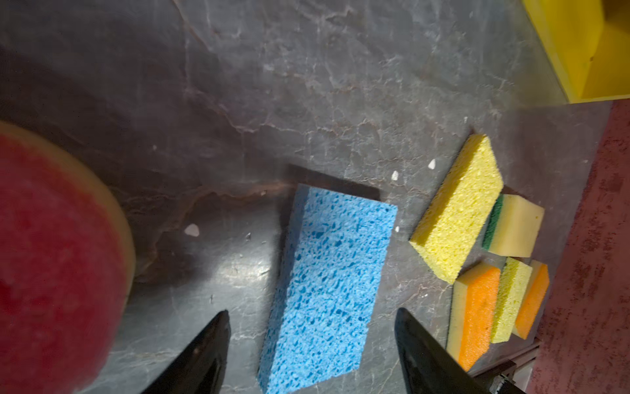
If I tell someone to run a cable straight from the camera to one object, which needs less cable, the pale yellow sponge at <453, 219> or the blue sponge at <340, 226>?
A) the blue sponge
B) the pale yellow sponge
-> A
If you nudge a selection box from the blue sponge at <340, 226> to the pale yellow sponge at <453, 219> on this image using arrow keys, do you press left or right?
A) right
B) left
-> A
Pulled directly away from the camera, would the blue sponge at <340, 226> lead the way ahead of the pale yellow sponge at <453, 219>?
A) yes
B) no
-> B
To put a marker next to the blue sponge at <340, 226> on the side farthest from the pale yellow sponge at <453, 219>, should it go on the right or left of the blue sponge at <340, 226> in the photo?
A) left
B) right
-> A
